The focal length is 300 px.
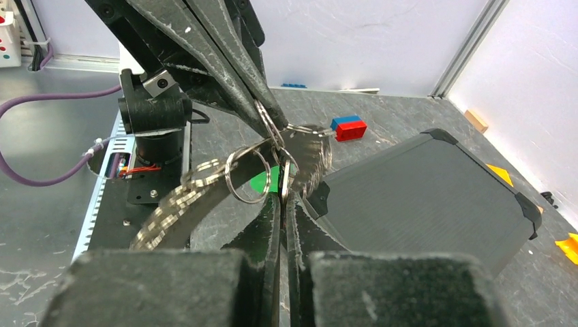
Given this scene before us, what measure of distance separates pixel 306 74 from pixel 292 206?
71.2 cm

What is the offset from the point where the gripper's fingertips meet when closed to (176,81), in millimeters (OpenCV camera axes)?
(-62, -64, 19)

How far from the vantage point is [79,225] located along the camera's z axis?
37.4 centimetres

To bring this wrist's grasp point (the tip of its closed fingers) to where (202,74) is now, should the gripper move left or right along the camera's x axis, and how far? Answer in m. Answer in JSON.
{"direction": "left", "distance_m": 0.045}

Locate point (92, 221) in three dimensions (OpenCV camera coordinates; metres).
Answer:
(-0.254, 0.075, 0.381)

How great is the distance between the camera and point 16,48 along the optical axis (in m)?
0.552

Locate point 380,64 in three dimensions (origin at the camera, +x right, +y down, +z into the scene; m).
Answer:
(0.254, -0.274, 0.802)

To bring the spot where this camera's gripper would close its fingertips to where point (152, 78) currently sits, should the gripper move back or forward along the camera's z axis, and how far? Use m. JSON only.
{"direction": "forward", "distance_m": 0.027}

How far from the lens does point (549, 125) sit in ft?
2.060

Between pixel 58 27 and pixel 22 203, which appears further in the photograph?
pixel 58 27

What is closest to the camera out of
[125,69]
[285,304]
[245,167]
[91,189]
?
[285,304]

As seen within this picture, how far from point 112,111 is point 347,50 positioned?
1.834ft

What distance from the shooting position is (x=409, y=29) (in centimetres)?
74.3

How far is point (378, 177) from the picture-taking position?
1.281 feet

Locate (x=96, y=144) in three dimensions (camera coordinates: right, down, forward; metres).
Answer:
(-0.305, -0.032, 0.467)

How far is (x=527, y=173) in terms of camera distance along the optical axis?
66.2cm

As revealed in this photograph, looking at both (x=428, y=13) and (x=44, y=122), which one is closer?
(x=44, y=122)

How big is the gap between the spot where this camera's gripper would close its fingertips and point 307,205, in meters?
0.183

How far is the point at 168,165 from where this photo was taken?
458 mm

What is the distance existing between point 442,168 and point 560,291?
271 mm

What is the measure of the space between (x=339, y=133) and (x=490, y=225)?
304 mm

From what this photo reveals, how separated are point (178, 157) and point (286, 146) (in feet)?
1.253

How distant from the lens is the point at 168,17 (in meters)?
0.119

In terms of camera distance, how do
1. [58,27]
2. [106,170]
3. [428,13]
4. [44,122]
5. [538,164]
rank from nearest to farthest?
1. [106,170]
2. [44,122]
3. [58,27]
4. [538,164]
5. [428,13]

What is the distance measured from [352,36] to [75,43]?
62.0 cm

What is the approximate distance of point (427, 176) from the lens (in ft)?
1.361

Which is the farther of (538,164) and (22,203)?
(538,164)
